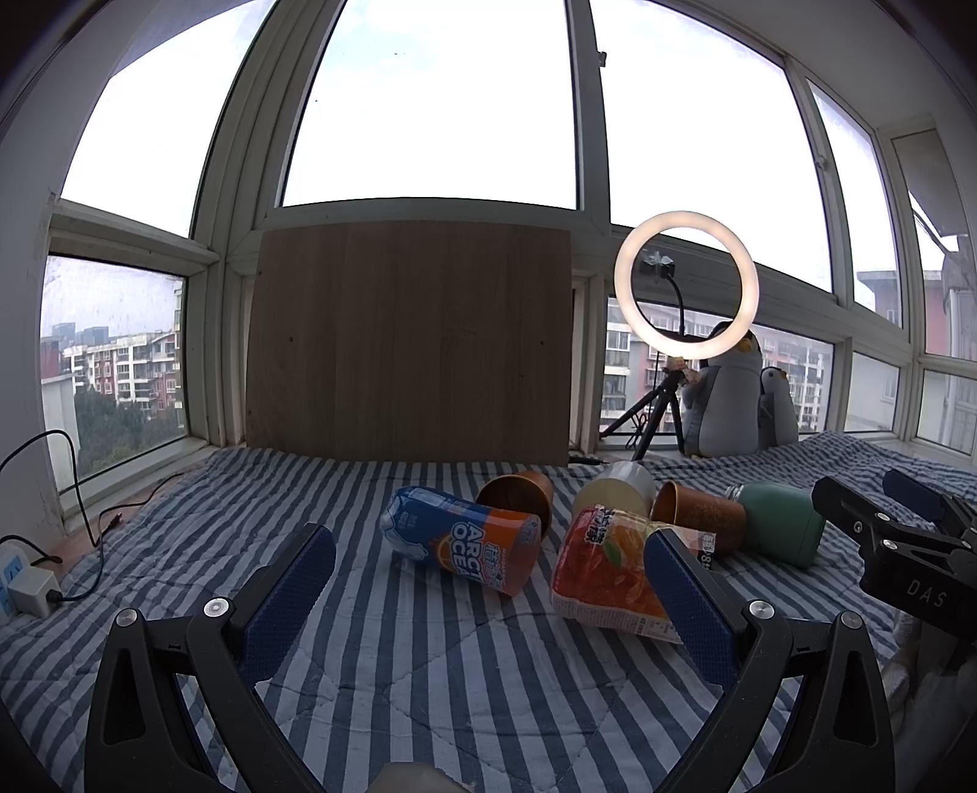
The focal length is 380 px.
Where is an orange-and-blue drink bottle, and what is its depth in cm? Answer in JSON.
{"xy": [464, 540], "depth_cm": 26.5}
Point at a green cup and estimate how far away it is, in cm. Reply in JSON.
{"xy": [779, 528], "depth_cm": 27.7}
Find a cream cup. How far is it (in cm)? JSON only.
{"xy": [611, 491], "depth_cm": 32.6}
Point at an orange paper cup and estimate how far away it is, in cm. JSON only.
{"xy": [703, 519], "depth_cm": 29.4}
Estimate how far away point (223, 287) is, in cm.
55.9
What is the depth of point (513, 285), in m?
0.584
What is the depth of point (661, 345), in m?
0.599
